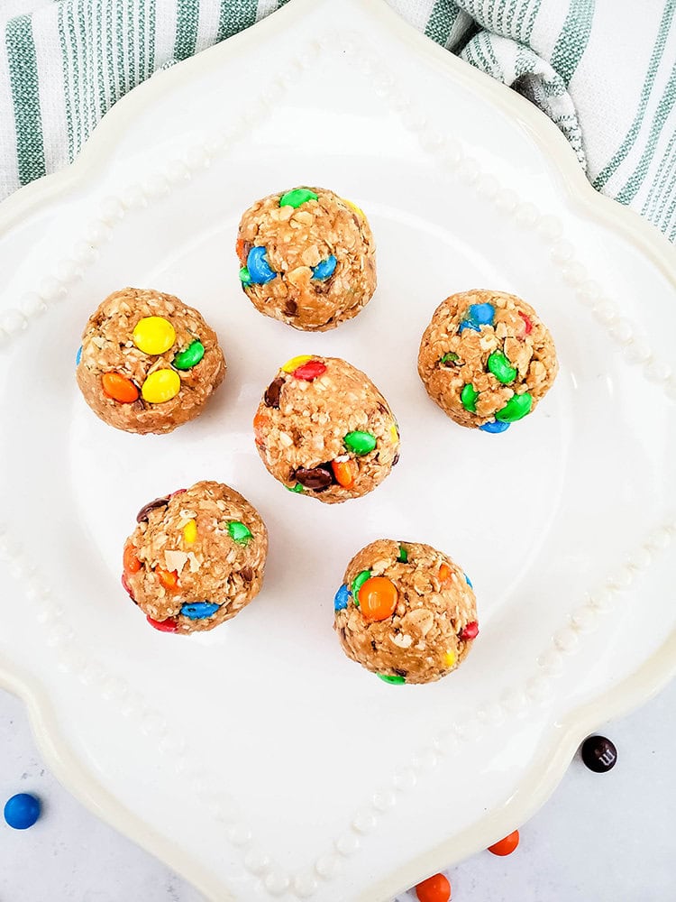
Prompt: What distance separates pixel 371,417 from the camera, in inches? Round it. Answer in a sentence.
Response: Pixel 371,417 appears at a camera distance of 12 inches.

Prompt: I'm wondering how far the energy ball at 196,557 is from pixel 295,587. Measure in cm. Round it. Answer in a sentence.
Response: The vector from pixel 295,587 to the energy ball at 196,557 has a length of 5 centimetres.

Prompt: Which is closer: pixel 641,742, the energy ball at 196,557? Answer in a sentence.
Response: Measured from the camera, the closer of pixel 641,742 and the energy ball at 196,557 is the energy ball at 196,557.

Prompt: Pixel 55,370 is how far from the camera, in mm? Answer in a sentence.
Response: The z-distance from the camera to pixel 55,370 is 353 millimetres.

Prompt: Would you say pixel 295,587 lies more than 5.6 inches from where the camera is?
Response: Yes.

